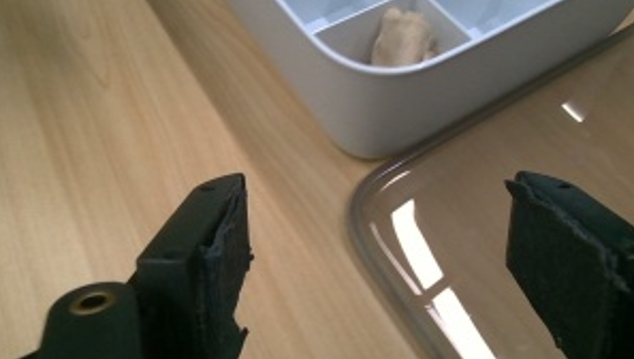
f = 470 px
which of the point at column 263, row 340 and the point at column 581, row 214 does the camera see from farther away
the point at column 263, row 340

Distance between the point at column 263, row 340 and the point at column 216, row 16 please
21.7 cm

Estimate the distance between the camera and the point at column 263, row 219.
24.4 cm

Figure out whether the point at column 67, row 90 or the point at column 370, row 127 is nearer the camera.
the point at column 370, row 127

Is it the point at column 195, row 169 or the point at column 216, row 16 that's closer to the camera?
the point at column 195, row 169

